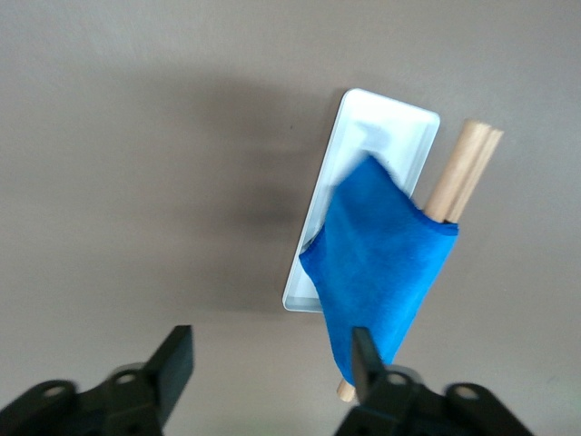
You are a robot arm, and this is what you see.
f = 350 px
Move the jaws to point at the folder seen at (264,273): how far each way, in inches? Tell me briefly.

The camera can't see the folder from here.

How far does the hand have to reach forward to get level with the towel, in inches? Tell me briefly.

Around 3.9 inches forward.

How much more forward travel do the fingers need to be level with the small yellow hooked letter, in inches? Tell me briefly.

This image doesn't seem to have a small yellow hooked letter in it.

